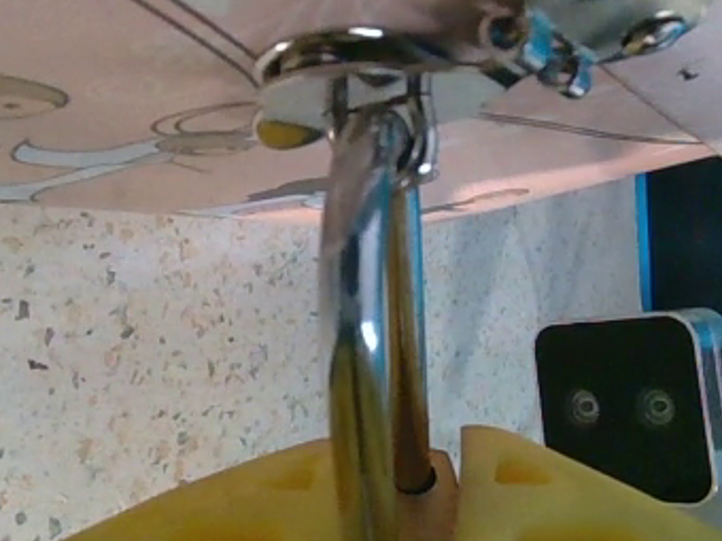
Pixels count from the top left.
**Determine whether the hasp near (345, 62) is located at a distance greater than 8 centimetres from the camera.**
No

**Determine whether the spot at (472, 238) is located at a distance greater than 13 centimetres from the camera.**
Yes

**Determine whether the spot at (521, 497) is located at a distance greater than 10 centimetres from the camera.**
No

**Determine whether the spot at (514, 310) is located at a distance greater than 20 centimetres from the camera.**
Yes

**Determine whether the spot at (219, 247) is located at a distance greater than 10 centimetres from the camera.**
Yes

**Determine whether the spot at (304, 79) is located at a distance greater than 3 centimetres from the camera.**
Yes

